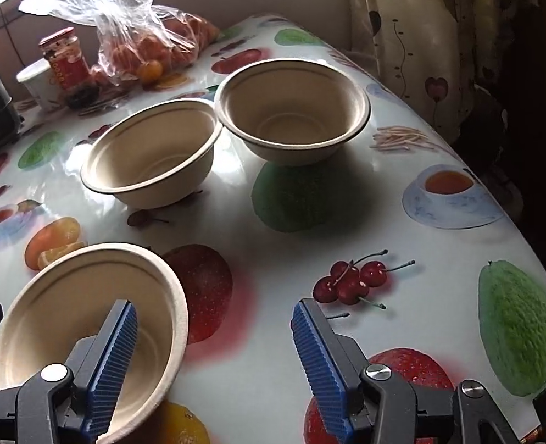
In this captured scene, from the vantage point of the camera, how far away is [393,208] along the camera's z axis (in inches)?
9.39

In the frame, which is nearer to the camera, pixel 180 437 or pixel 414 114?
pixel 180 437

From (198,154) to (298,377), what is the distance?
6.30 inches

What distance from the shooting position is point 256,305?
0.207 meters

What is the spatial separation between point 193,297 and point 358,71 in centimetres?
34.2

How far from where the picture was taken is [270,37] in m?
0.508

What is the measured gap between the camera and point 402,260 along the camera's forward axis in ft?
0.689

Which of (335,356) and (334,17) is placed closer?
(335,356)

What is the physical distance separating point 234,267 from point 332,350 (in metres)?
0.145

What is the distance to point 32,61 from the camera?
621 mm

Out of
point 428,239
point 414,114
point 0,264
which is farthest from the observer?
point 414,114

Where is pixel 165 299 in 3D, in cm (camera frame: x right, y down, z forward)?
(-5.8, 4.3, 17.4)

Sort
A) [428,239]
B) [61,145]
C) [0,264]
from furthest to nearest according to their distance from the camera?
1. [61,145]
2. [0,264]
3. [428,239]

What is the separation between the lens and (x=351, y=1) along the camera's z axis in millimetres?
654

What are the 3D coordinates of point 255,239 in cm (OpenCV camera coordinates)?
(-1.2, 1.3, 24.3)

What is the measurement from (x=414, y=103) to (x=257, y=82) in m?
0.345

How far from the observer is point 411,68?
1.628ft

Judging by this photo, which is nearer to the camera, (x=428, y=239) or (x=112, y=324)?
(x=112, y=324)

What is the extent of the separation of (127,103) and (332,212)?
0.369 meters

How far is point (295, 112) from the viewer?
32.5 cm

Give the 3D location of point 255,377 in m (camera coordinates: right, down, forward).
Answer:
(-0.007, 0.087, 0.175)

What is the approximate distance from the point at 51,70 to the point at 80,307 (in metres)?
0.473

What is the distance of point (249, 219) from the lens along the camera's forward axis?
25.8 cm
